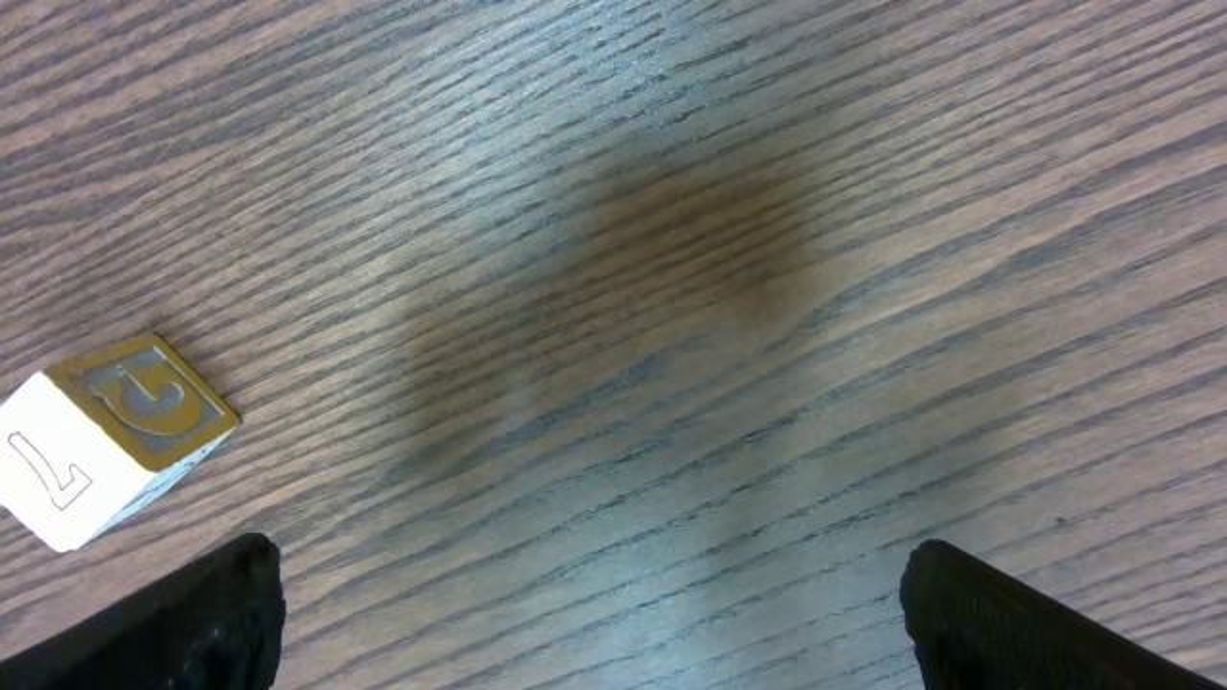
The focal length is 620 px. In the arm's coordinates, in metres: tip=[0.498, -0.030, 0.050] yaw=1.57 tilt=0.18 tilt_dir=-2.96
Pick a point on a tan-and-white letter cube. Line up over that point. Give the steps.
Tan-and-white letter cube: pixel (117, 418)
Going straight down, the gripper lands at: (616, 423)
Gap right in the image: about -0.108 m
Gap up in the image: about 0.007 m
Image right, in the arm's axes = (cos(yaw), sin(yaw)) = (cos(1.57), sin(1.57)) = (0.001, 1.000)
Image up, in the arm's axes = (-sin(yaw), cos(yaw)) = (-1.000, 0.001)
Move = gap right * image right + gap up * image up = -0.108 * (0.001, 1.000) + 0.007 * (-1.000, 0.001) = (-0.007, -0.108) m
New position = tip + move = (0.498, -0.030) + (-0.007, -0.108) = (0.491, -0.138) m
Distance to move = sqrt((-0.007)^2 + (-0.108)^2) = 0.108 m
Lined up before the move (within 0.02 m)? 0.108 >= 0.02, so no
